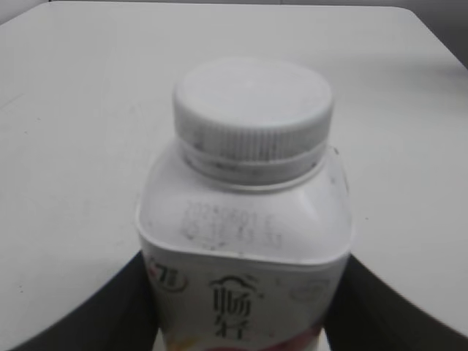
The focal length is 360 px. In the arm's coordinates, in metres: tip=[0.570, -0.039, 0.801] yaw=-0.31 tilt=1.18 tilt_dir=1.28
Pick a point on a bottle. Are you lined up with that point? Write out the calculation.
Bottle: at (246, 248)
Spot straight below the gripper: (242, 269)
Offset right in the picture ~ 0.002 m
Offset up in the picture ~ -0.019 m (as if seen from straight overhead; perspective puts the point's pixel above the landing spot)
Picture right, in the arm's axes = (cos(yaw), sin(yaw)) = (cos(-0.31), sin(-0.31)) = (0.952, -0.305)
Picture up, in the arm's axes = (-sin(yaw), cos(yaw)) = (0.305, 0.952)
Move = offset right * picture right + offset up * picture up = 0.002 * (0.952, -0.305) + (-0.019) * (0.305, 0.952) = (-0.004, -0.019) m
Target = tip + move = (0.570, -0.039) + (-0.004, -0.019) = (0.566, -0.058) m
Distance to move = sqrt((-0.004)**2 + (-0.019)**2) = 0.019 m
Lined up (within 0.02 m)? 0.019 < 0.02, so yes
